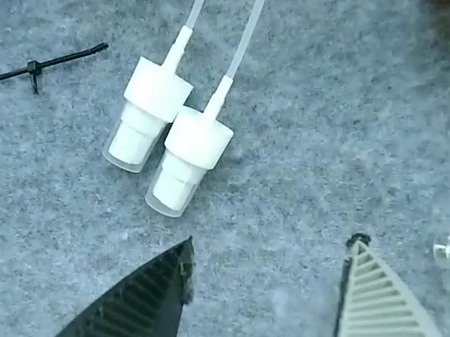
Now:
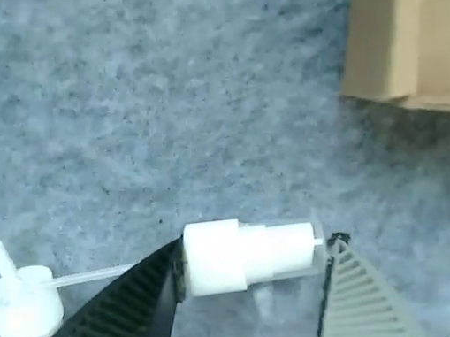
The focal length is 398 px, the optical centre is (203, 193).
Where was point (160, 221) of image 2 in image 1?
[254, 107]
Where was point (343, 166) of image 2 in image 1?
[419, 63]
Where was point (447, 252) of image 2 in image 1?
out of view
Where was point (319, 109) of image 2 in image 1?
[402, 11]
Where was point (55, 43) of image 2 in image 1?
out of view
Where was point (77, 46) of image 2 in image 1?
out of view
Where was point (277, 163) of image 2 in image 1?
[361, 58]
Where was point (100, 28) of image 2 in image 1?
out of view
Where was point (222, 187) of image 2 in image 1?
[311, 79]
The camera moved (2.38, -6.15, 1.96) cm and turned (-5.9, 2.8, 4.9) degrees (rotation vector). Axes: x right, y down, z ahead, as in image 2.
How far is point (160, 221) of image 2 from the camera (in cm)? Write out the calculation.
In image 1: (254, 107)
Lens distortion: small
With the camera's turn undone = (254, 107) rotated by (5.9, -2.8, -4.9) degrees = (226, 60)
Disparity in y = 60 − 221 = -161 px
Pixels from centre = 60 − 193 = -133 px
Depth = (focal length × move down − pixels from centre × move ahead) / disparity = (398 × (-6.15) − (-133) × 1.96) / (-161) = (-2447.7 − (-260.68)) / (-161) = -2187.02 / (-161) = 13.6 cm
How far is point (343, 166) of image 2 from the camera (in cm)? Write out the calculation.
In image 1: (419, 63)
Lens distortion: small
With the camera's turn undone = (419, 63) rotated by (5.9, -2.8, -4.9) degrees = (389, 2)
Disparity in y = 2 − 166 = -164 px
Pixels from centre = 2 − 193 = -191 px
Depth = (focal length × move down − pixels from centre × move ahead) / disparity = (398 × (-6.15) − (-191) × 1.96) / (-164) = (-2447.7 − (-374.36)) / (-164) = -2073.34 / (-164) = 12.6 cm
